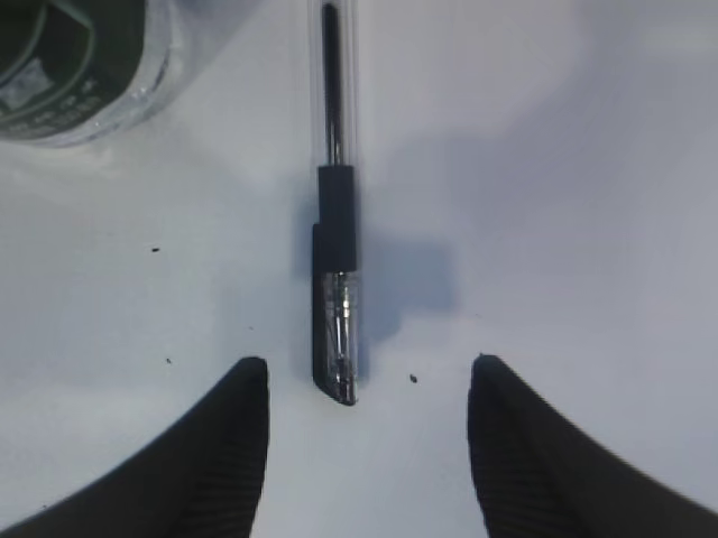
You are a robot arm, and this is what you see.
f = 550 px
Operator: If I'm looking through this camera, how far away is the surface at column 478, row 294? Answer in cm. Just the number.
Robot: 16.1
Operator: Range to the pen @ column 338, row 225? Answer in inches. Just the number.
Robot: 6.0
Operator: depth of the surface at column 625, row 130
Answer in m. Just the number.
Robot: 0.158
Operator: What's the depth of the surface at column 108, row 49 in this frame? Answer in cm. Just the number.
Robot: 11.3
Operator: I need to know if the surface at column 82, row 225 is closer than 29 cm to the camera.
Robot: yes
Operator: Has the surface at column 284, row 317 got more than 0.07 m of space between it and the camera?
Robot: yes
